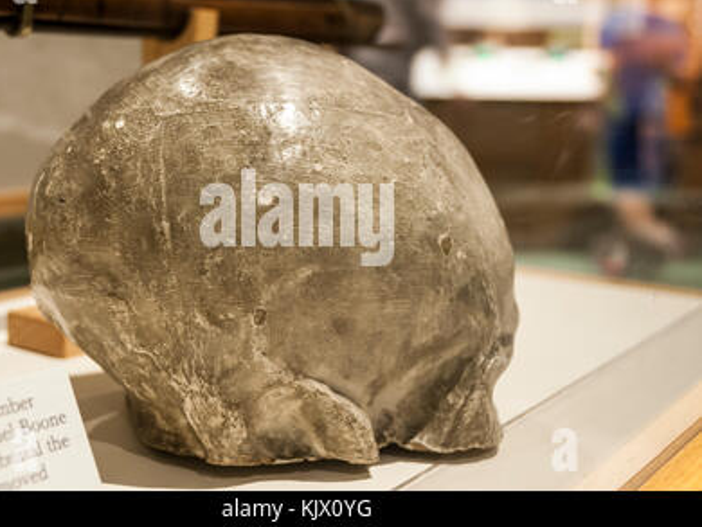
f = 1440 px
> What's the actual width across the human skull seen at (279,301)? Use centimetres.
16.8 cm
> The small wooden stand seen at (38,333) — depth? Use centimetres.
62.3 cm
